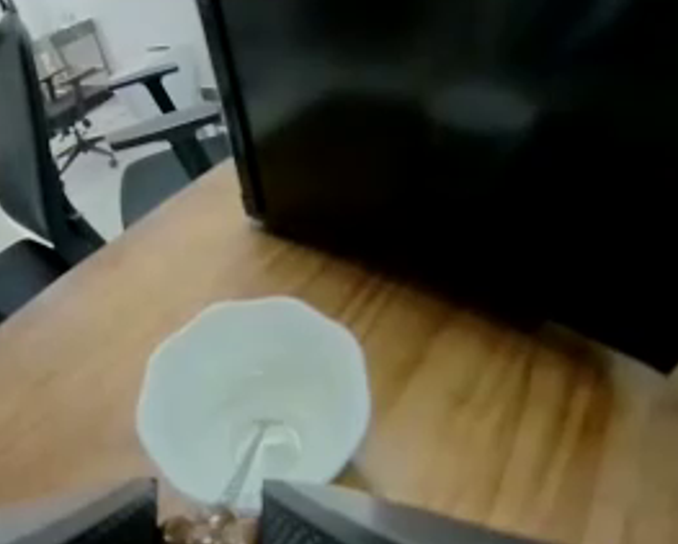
Is it point column 478, row 58 or point column 393, row 429 that's farther from the camera?
Point column 393, row 429
Is it point column 155, row 27 or point column 140, row 223 that's farther from the camera?
Point column 155, row 27
Is it point column 150, row 279 or point column 380, row 34 that's farther from the camera?
Point column 150, row 279
